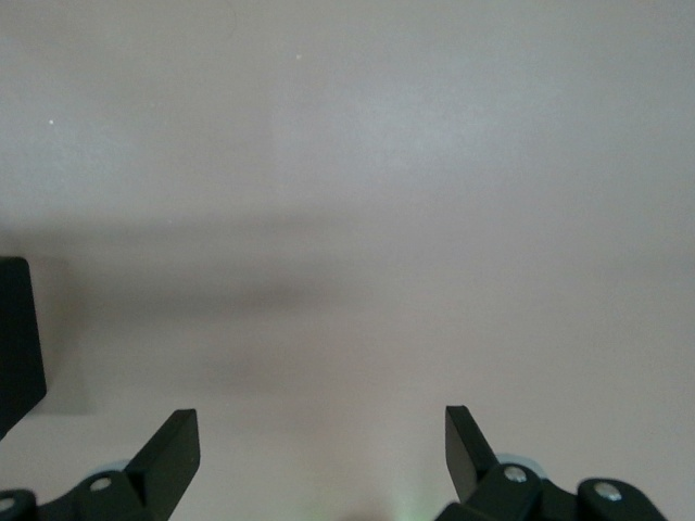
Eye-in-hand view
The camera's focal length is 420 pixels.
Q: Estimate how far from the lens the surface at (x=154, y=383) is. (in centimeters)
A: 64 cm
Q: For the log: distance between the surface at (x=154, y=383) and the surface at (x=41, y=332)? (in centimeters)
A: 18 cm
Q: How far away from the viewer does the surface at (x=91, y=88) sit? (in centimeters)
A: 55 cm
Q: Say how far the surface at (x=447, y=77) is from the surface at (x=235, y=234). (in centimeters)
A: 36 cm
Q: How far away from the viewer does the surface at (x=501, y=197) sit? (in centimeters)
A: 58 cm
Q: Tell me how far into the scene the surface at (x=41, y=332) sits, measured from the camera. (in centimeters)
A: 63 cm
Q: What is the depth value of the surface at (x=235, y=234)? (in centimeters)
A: 59 cm
